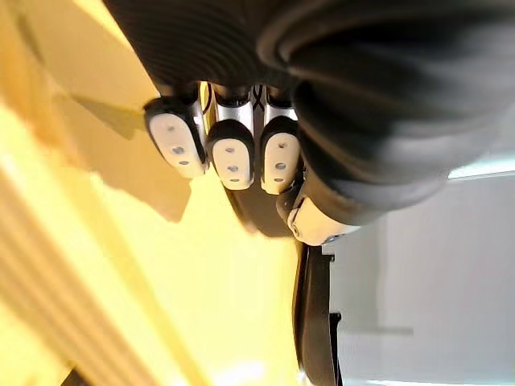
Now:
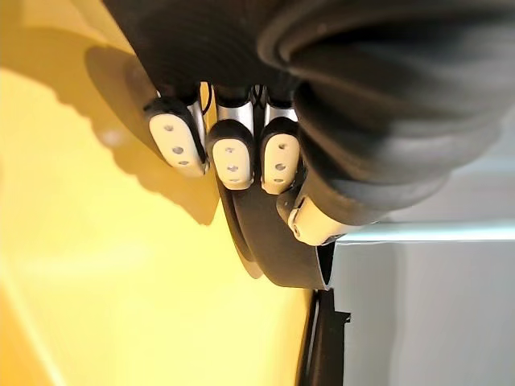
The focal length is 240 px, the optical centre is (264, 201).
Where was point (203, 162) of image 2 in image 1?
on the gripper
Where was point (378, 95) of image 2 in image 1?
on the gripper
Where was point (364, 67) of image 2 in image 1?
on the gripper
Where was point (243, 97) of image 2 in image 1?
on the gripper
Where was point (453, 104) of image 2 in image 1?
on the gripper
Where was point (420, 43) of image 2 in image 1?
on the gripper
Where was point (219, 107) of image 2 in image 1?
on the gripper
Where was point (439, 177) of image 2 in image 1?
on the gripper
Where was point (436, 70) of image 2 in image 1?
on the gripper
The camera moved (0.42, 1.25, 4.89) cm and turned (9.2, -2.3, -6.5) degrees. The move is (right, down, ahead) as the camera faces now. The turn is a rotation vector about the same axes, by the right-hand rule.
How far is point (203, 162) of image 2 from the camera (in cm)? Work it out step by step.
In image 1: it moves with the camera, so can't triangulate
Depth ≈ 12.7 cm
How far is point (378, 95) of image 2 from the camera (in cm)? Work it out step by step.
In image 1: it moves with the camera, so can't triangulate
Depth ≈ 4.7 cm
